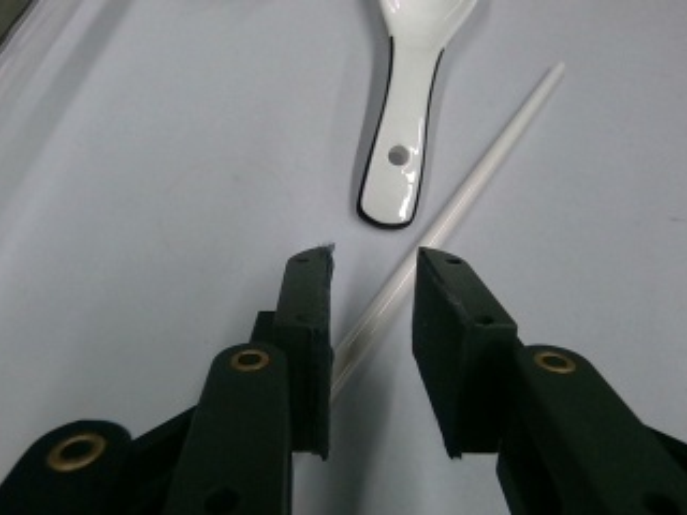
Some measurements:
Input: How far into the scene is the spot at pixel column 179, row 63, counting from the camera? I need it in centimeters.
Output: 16.1 cm
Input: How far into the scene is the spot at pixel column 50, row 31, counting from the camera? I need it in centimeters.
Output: 16.2 cm
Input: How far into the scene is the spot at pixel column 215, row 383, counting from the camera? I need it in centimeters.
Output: 6.4 cm
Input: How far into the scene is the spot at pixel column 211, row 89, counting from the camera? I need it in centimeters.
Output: 15.7 cm
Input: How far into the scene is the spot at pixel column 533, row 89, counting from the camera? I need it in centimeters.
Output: 17.2 cm
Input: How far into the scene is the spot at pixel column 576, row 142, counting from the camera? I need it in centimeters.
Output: 16.3 cm
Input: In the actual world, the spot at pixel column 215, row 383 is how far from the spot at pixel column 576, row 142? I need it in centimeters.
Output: 15.1 cm
